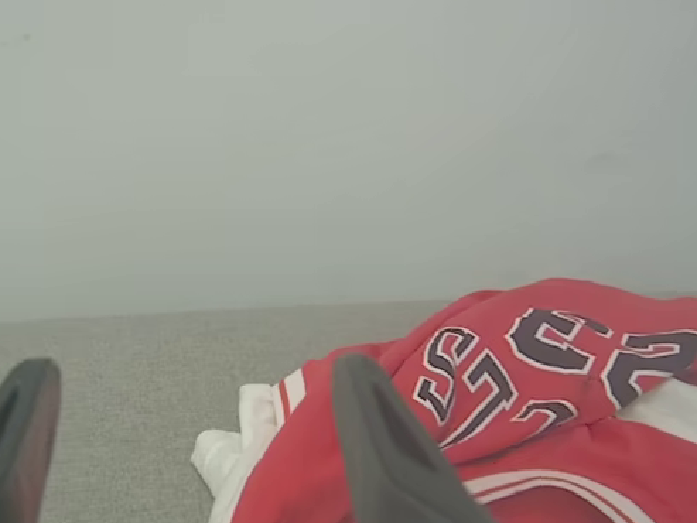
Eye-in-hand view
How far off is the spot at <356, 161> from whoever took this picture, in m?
0.701

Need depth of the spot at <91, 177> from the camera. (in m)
0.626

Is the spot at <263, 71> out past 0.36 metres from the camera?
Yes.

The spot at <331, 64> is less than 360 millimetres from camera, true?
No.

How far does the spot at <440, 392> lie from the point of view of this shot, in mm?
334

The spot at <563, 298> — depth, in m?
0.444

